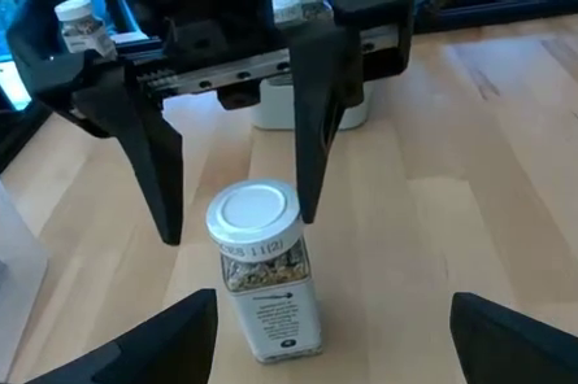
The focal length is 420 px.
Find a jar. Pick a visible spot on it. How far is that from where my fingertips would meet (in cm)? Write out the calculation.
Where the fingertips would meet: at (324, 311), depth ≈ 11.0 cm
Jar: at (253, 221), depth ≈ 18.9 cm
Ahead = object depth − fingertip depth = 18.9 − 11.0 = 7.9 cm
Right of the fingertips ≈ -2.4 cm
Down from the fingertips ≈ -2.7 cm
Distance = √(ahead² + right² + down²) = √(7.9² + (-2.4)² + (-2.7)²) = 8.7 cm
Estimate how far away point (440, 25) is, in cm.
55.0
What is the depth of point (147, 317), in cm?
29.2
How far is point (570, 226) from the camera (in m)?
0.292
